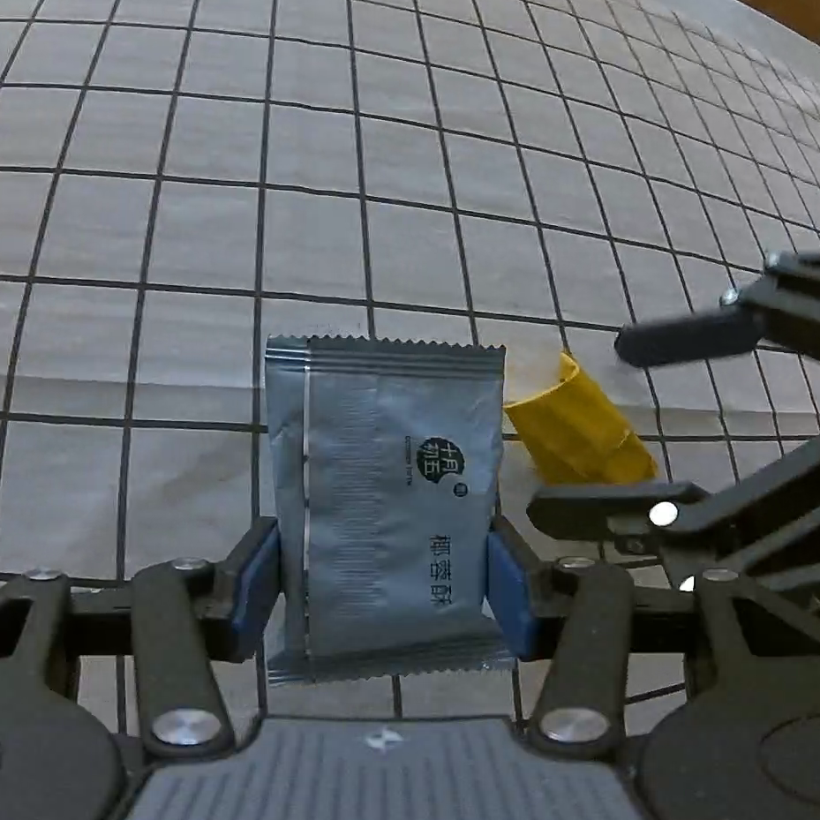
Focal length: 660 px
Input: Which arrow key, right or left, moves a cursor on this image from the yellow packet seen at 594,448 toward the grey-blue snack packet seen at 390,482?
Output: left
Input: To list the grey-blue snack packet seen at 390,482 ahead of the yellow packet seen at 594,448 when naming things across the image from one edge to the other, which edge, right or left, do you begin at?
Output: left
